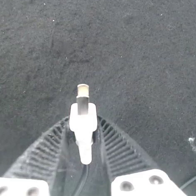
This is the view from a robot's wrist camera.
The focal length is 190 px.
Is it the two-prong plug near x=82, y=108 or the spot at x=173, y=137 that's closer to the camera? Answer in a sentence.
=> When the two-prong plug near x=82, y=108 and the spot at x=173, y=137 are compared by distance to the camera, the closer is the two-prong plug near x=82, y=108.
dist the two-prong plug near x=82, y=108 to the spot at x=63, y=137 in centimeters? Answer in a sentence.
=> Measured in 3D, the distance from the two-prong plug near x=82, y=108 to the spot at x=63, y=137 is 2.1 cm.
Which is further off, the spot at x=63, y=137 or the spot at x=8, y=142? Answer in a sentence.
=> Of the spot at x=63, y=137 and the spot at x=8, y=142, the one sitting further away is the spot at x=8, y=142.
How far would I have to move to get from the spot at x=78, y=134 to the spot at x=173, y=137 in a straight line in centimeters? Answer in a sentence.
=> The vector from the spot at x=78, y=134 to the spot at x=173, y=137 has a length of 11.2 cm.
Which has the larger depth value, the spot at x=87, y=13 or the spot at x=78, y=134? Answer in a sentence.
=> Between the spot at x=87, y=13 and the spot at x=78, y=134, the object deeper in the scene is the spot at x=87, y=13.
